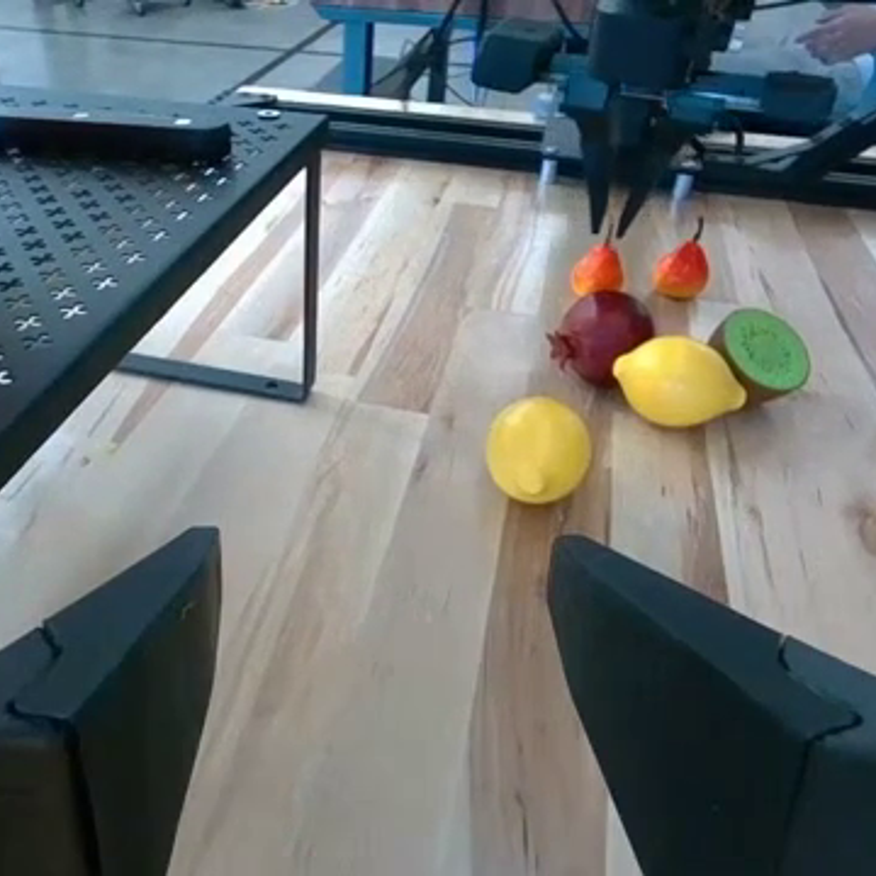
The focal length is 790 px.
For the arm to point straight at the slim dark knife, its up/down shift in the gripper's own frame is 65 millimetres up.
Distance from the claw tips to the fruit seen at (x=604, y=327) is estimated at 327 millimetres.
The lemon seen at (x=675, y=378) sits 307 millimetres from the gripper's fingertips.
In the photo, the slim dark knife is found to the left of the gripper.
